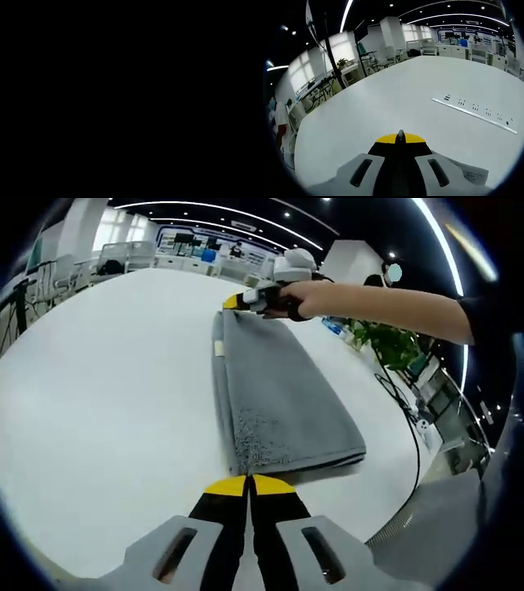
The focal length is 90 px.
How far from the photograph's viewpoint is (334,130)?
18.4cm

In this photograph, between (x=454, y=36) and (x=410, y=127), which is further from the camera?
(x=454, y=36)

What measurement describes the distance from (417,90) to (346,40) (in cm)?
479.5

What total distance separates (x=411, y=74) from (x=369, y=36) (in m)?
4.762

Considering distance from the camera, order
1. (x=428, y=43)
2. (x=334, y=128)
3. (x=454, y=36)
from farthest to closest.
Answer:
(x=454, y=36) → (x=428, y=43) → (x=334, y=128)

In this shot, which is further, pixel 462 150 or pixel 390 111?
pixel 390 111

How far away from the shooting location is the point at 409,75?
39.0 centimetres

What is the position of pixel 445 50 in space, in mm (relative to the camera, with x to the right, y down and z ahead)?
(1312, -1225, 1897)

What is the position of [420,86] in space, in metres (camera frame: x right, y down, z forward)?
(0.076, -0.029, 0.289)

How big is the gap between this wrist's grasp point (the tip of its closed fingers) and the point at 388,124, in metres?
0.062

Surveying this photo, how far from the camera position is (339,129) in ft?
0.615

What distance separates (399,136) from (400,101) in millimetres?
139

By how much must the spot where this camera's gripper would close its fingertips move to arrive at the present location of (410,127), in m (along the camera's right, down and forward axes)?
(0.013, 0.009, 0.036)

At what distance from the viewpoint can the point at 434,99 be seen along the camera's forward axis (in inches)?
8.55

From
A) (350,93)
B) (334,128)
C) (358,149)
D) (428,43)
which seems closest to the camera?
(358,149)

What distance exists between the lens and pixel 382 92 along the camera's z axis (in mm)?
309

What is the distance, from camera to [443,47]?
191.4cm

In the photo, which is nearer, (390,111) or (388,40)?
(390,111)

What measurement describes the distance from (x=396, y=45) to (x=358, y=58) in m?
2.035

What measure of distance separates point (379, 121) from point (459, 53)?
2.425 m

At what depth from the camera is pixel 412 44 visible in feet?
7.653

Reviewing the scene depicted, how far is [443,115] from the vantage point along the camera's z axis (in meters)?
0.166

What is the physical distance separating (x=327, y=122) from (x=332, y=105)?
0.125 m

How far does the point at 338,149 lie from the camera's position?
0.131 metres

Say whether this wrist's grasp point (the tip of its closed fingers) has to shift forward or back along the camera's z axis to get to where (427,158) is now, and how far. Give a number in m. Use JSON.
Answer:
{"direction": "back", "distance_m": 0.077}

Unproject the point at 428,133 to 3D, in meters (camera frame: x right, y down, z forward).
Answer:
(0.056, 0.071, 0.141)

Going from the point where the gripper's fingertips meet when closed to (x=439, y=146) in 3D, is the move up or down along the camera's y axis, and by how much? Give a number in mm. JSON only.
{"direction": "down", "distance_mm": 31}
